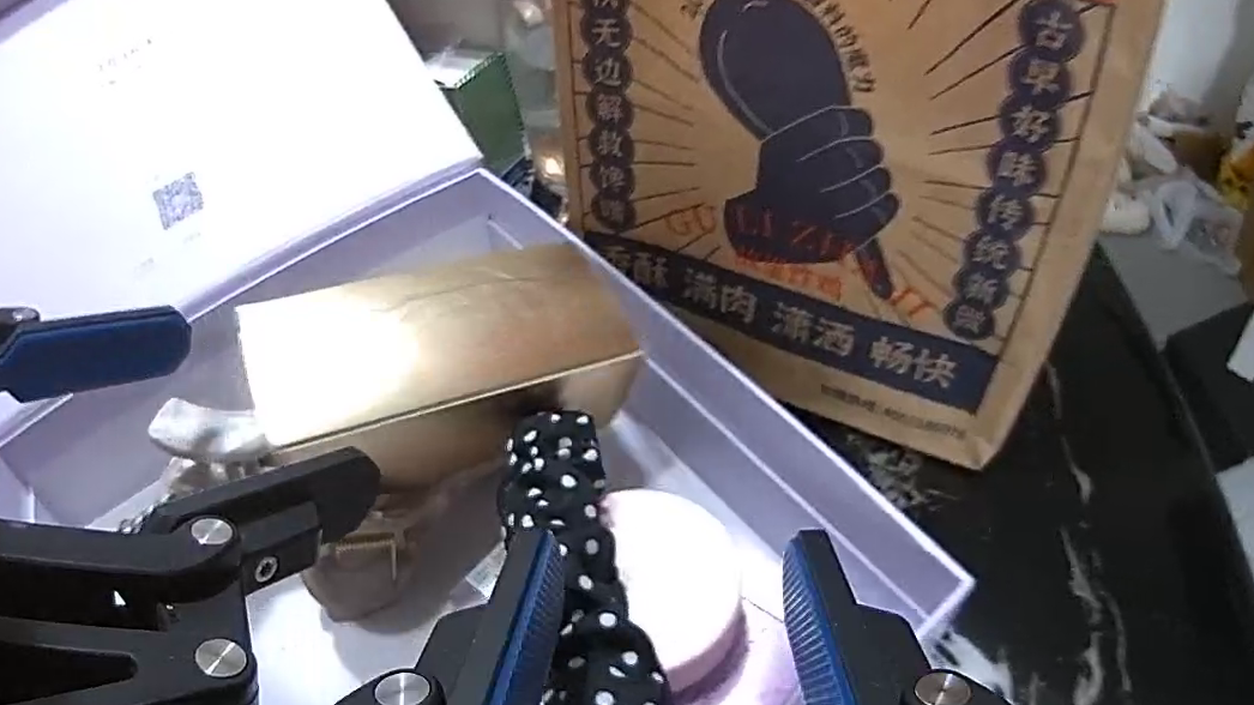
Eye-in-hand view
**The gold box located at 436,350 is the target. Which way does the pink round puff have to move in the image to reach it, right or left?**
left

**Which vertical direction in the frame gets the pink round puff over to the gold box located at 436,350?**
up

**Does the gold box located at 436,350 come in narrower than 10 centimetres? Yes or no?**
yes

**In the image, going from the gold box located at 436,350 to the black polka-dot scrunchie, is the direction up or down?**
down

